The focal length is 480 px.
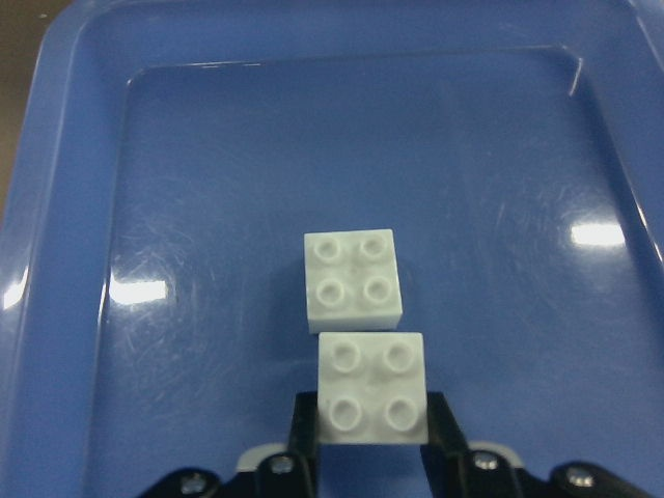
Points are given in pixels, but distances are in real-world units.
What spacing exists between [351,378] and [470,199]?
97mm

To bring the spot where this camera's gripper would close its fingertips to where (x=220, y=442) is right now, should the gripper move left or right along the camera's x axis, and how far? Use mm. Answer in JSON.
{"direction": "left", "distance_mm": 50}

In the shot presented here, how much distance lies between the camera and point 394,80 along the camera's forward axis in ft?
0.747

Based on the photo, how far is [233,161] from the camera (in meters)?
0.209

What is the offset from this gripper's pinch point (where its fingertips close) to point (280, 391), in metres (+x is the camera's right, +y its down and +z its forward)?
(-0.031, -0.007, 0.010)

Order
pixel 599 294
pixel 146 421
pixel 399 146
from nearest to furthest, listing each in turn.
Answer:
pixel 146 421 < pixel 599 294 < pixel 399 146

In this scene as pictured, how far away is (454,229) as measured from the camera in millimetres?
197

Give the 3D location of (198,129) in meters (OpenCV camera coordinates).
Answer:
(-0.061, -0.054, 0.216)

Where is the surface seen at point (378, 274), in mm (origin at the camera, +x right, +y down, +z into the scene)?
(15, 9, 167)

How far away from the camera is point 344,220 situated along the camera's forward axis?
198mm

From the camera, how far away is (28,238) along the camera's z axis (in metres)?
0.158

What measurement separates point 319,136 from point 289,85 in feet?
0.104

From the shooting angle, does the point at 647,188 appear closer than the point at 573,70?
Yes

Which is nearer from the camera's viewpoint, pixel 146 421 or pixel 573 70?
pixel 146 421

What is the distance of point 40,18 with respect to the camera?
0.802 ft

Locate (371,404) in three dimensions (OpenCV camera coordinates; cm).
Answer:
(1.1, 4.6, 14.3)

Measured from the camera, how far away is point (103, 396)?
0.168 metres

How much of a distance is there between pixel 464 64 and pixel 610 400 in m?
0.159

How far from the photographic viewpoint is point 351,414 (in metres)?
0.142

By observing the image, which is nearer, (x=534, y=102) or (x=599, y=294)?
(x=599, y=294)

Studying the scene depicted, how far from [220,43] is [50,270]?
0.418ft

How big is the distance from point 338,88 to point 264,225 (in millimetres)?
78

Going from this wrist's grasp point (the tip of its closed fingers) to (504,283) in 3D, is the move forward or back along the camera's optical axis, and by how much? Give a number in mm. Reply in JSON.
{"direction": "forward", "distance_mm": 28}

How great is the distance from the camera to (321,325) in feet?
0.541

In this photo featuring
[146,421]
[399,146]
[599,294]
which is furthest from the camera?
[399,146]

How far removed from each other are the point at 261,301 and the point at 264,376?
28 millimetres

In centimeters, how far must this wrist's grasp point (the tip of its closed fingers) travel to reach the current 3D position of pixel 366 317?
3.5
